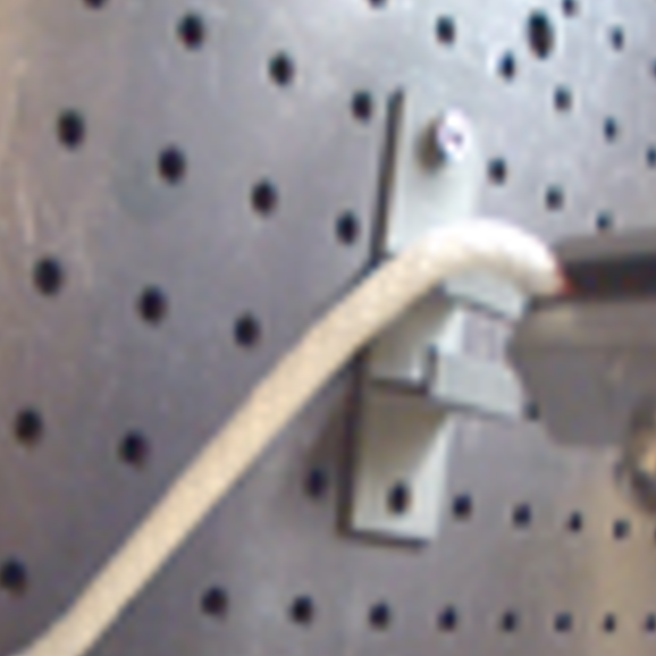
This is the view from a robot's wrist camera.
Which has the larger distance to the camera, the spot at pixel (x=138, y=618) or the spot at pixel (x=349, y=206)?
Between the spot at pixel (x=349, y=206) and the spot at pixel (x=138, y=618), the one that lies farther from the camera is the spot at pixel (x=349, y=206).
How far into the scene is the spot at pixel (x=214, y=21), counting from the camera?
The depth of the spot at pixel (x=214, y=21) is 20.2 cm.
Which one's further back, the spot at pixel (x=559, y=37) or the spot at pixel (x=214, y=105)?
Between the spot at pixel (x=559, y=37) and the spot at pixel (x=214, y=105), the object deeper in the scene is the spot at pixel (x=559, y=37).
